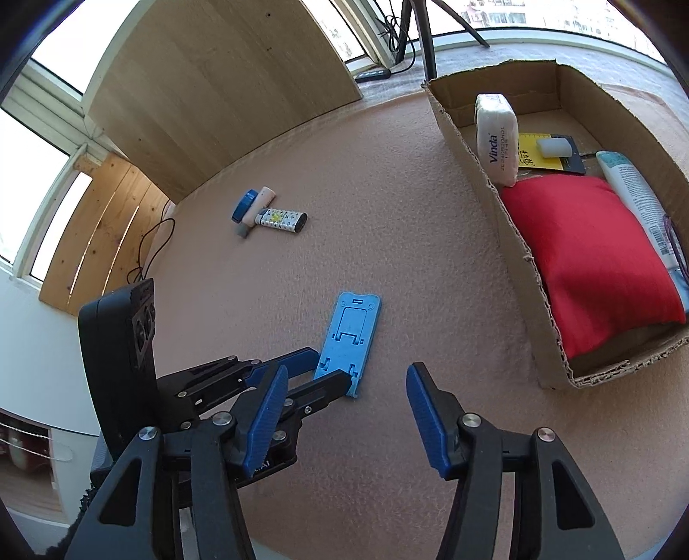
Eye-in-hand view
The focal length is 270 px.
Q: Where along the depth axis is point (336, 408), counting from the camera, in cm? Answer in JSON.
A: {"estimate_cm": 18.9}
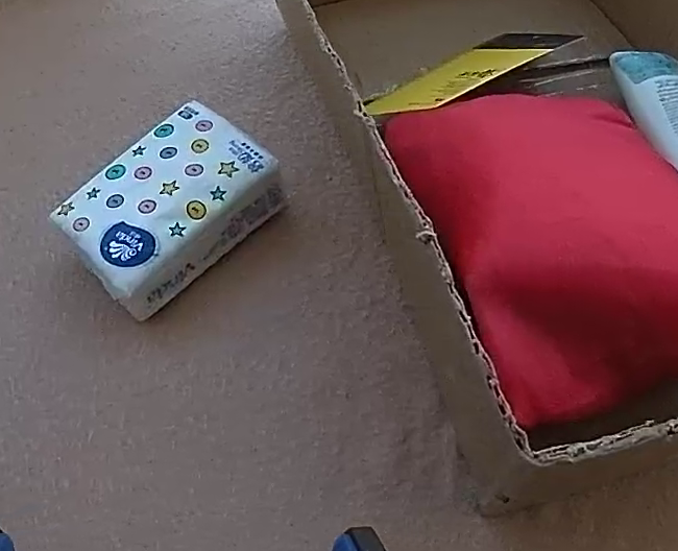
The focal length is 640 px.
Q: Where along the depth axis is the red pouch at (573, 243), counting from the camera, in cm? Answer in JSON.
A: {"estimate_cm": 16.0}
